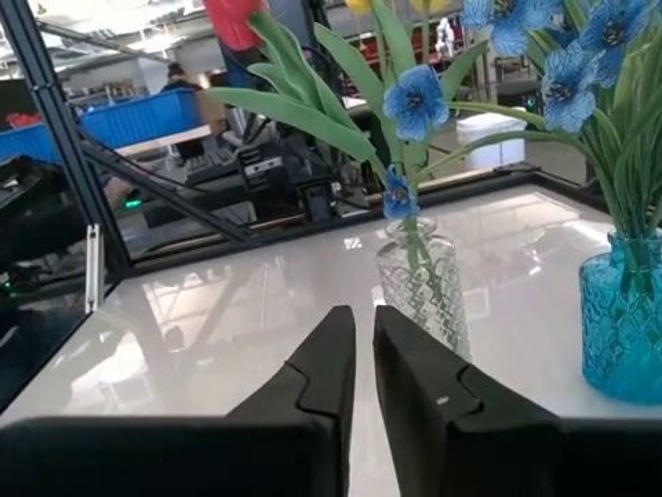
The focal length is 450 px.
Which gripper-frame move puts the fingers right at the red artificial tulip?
left 7.5 cm, up 9.2 cm, forward 24.2 cm
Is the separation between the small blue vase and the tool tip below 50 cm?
yes
